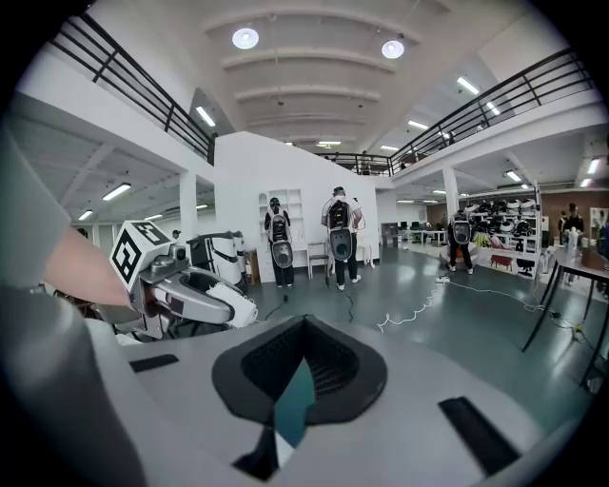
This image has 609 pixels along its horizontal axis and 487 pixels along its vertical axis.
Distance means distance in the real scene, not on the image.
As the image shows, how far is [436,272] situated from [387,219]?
13.637ft

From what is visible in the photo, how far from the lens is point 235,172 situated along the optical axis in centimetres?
292.6

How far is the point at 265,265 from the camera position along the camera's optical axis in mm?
2689

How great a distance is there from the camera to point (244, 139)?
2837 mm

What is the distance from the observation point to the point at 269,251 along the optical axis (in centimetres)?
267.6

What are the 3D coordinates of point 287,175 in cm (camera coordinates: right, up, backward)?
(-39.2, 153.4, -298.5)

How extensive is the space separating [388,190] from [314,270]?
472.6 cm

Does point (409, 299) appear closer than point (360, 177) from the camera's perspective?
Yes

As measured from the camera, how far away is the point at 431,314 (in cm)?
114.9

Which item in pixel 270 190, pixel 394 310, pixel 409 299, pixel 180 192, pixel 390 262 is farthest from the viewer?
pixel 390 262

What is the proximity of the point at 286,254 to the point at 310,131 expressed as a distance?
674.1 cm

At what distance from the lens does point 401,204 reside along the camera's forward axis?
7.015 m

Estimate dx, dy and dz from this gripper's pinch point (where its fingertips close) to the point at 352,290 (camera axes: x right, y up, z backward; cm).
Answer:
(72.3, -64.6, -197.6)

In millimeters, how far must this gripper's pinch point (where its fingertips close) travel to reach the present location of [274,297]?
2141

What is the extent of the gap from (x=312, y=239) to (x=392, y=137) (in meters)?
7.142

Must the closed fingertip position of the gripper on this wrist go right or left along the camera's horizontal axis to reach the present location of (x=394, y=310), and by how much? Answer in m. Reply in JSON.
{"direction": "right", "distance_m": 1.007}

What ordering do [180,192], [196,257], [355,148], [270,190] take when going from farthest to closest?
[355,148] > [270,190] > [180,192] > [196,257]

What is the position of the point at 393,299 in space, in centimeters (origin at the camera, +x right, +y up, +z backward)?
(114.1, -70.7, -163.6)

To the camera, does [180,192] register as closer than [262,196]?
Yes

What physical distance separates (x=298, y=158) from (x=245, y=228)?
1.973 m

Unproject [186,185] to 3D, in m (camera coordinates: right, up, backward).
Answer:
(-2.194, 1.083, -2.085)

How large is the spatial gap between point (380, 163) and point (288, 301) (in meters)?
5.921

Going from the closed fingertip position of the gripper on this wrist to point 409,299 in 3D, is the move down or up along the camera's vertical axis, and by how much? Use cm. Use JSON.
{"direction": "down", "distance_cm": 64.9}

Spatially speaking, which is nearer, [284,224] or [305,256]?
[284,224]

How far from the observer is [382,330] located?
1.121 metres

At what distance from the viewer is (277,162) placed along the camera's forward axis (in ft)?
9.640

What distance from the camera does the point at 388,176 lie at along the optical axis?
5029 mm
